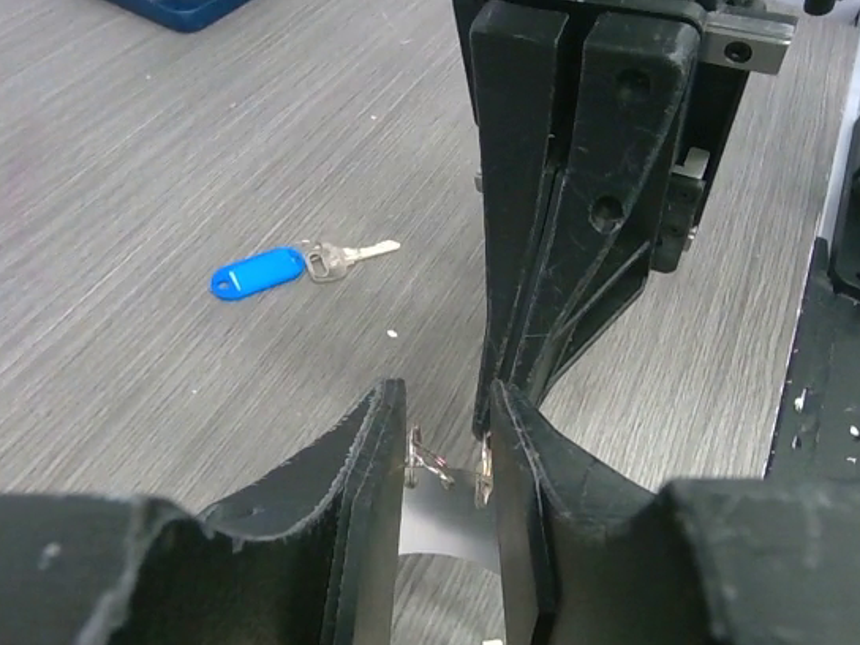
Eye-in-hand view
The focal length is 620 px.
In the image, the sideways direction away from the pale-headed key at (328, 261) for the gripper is right.
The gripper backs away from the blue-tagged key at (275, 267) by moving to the right.
